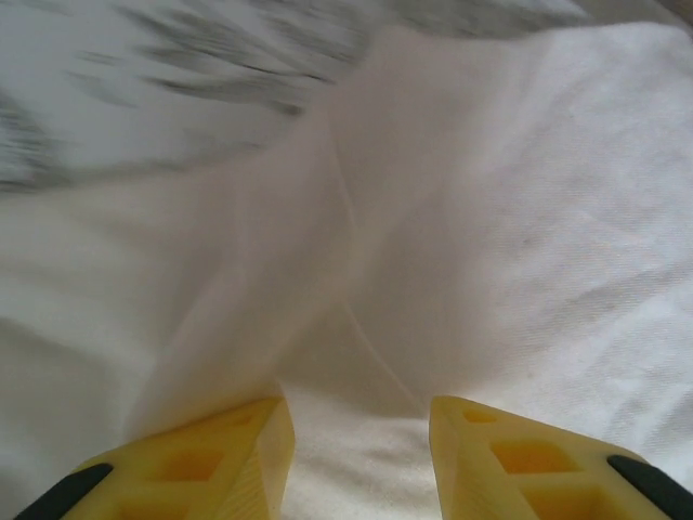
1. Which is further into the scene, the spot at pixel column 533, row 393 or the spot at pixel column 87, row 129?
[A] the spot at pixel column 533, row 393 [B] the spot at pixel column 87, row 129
A
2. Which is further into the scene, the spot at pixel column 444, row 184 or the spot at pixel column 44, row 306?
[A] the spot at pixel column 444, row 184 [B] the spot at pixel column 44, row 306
A
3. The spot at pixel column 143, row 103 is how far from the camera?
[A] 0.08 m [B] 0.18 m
A
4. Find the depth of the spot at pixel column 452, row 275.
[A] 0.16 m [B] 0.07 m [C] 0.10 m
C
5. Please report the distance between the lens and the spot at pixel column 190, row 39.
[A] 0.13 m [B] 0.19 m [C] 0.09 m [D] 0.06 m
C
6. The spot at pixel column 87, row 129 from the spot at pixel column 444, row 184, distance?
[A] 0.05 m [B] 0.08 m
B
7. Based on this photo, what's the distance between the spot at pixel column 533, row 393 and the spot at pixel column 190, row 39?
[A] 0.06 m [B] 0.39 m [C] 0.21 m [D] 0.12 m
D
